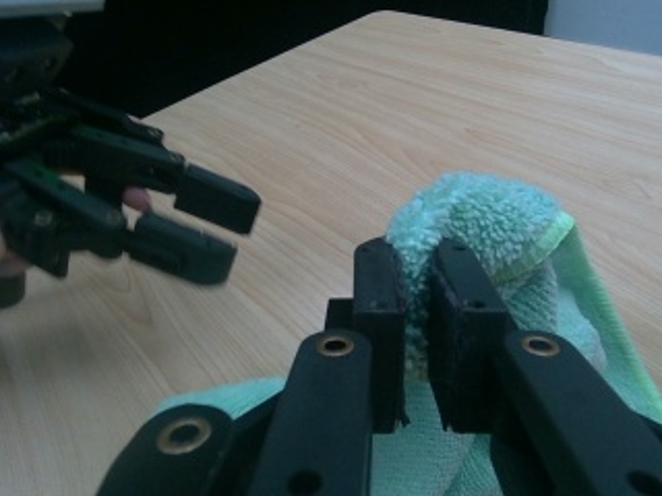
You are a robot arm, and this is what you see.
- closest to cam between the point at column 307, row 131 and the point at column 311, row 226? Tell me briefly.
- Going with the point at column 311, row 226.
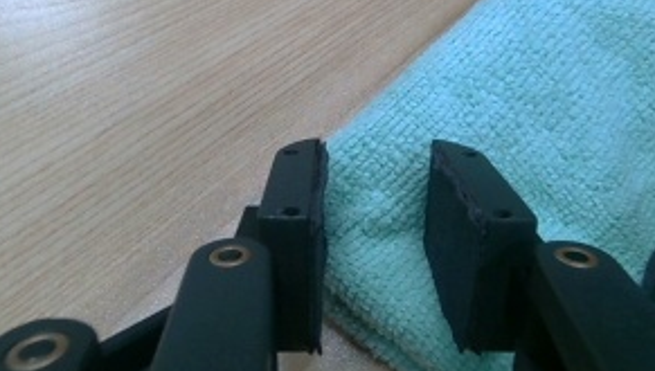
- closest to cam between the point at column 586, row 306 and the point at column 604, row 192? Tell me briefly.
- Going with the point at column 586, row 306.
